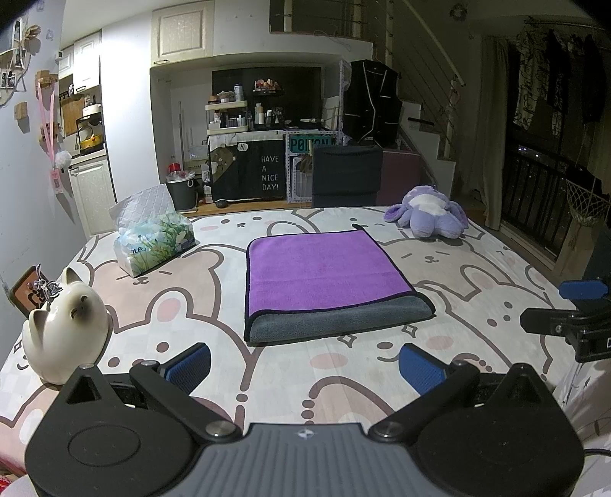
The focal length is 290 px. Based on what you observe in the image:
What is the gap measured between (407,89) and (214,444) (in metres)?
2.555

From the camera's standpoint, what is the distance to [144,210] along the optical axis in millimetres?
514

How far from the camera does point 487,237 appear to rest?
2.265 ft

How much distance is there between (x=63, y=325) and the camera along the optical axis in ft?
0.913

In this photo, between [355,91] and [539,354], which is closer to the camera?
[539,354]

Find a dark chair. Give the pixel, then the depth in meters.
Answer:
(348, 176), 1.371 meters

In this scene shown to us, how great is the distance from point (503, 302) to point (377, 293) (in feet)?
0.867

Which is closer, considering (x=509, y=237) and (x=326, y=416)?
(x=326, y=416)

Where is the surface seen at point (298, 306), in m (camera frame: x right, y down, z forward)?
(-0.010, 0.043, 0.446)

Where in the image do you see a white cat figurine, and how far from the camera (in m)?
(65, 325), 0.281 m

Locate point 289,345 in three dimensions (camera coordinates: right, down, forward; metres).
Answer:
(-0.020, 0.091, 0.386)

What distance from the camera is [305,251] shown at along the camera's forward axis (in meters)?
0.593

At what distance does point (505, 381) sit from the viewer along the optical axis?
0.236 ft

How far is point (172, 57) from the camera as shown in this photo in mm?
1404

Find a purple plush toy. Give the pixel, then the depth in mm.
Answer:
(432, 218), 640 mm

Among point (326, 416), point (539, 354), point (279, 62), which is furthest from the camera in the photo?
point (279, 62)

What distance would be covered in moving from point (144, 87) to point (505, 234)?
142.49 inches

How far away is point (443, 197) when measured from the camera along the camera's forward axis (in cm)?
71.0

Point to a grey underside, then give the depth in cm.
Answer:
(337, 320), 40.5 cm

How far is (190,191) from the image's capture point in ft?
6.991

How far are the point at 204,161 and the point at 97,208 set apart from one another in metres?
1.066

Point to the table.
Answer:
(214, 306)

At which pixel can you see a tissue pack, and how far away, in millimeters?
[153, 237], 520 millimeters
